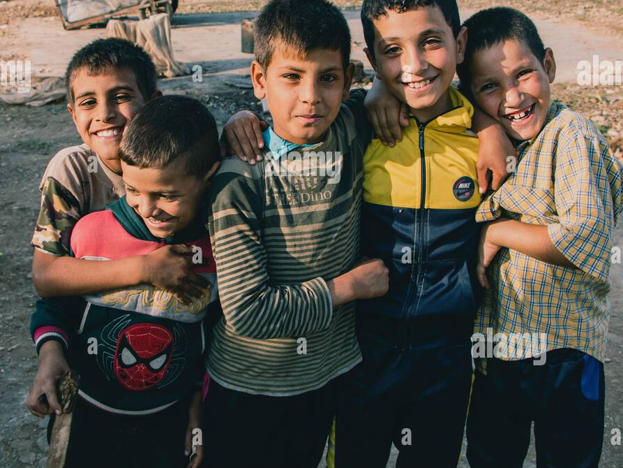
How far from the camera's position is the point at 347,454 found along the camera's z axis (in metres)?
2.04

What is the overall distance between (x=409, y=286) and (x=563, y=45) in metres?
8.64

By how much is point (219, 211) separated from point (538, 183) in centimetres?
86

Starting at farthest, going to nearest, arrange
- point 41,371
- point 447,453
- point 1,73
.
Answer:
point 1,73, point 447,453, point 41,371

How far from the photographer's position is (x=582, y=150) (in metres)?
1.77

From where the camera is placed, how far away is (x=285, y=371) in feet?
5.97

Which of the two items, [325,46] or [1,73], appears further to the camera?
[1,73]

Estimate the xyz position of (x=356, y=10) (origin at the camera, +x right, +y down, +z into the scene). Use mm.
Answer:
(853, -4260, 12985)

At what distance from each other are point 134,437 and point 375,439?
671mm

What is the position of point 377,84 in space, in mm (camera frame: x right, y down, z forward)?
(186, -419, 1921)

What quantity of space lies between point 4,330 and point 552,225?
287 centimetres

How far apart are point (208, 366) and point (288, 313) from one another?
341 mm

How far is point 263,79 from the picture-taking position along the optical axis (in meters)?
1.82

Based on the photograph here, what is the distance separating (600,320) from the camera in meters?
1.99

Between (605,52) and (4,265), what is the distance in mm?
7876

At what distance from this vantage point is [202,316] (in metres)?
1.82

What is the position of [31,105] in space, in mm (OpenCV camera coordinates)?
(-2954, -1355, 7163)

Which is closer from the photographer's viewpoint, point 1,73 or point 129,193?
point 129,193

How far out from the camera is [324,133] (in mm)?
1793

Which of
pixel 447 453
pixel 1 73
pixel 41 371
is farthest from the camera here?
pixel 1 73

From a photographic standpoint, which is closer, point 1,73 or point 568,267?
point 568,267

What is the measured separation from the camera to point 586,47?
926cm

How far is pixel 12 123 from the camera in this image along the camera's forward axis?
6.70 m
